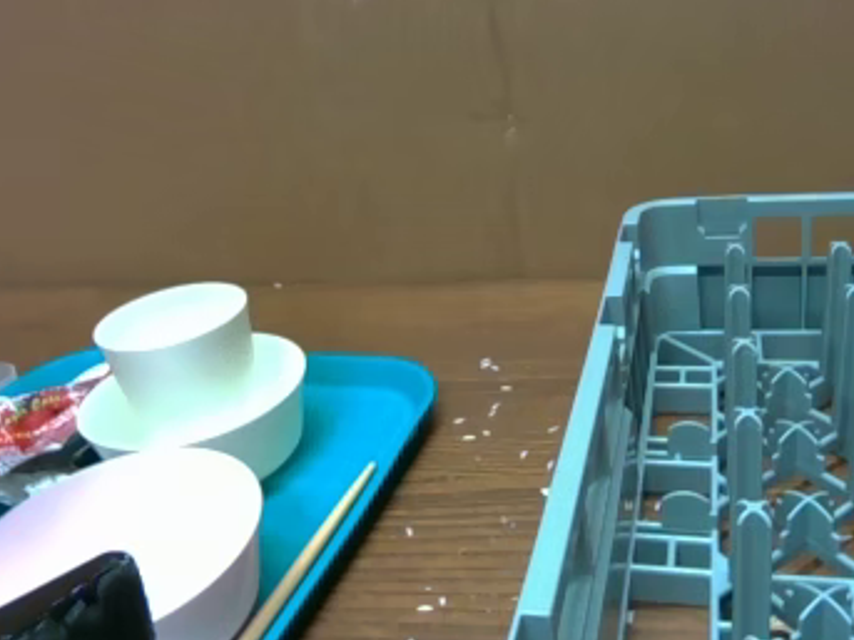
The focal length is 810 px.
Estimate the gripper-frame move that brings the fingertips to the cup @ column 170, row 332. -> You'd move 18.3 centimeters left, 11.0 centimeters down and 28.8 centimeters forward.
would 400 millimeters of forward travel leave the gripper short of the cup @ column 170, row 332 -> No
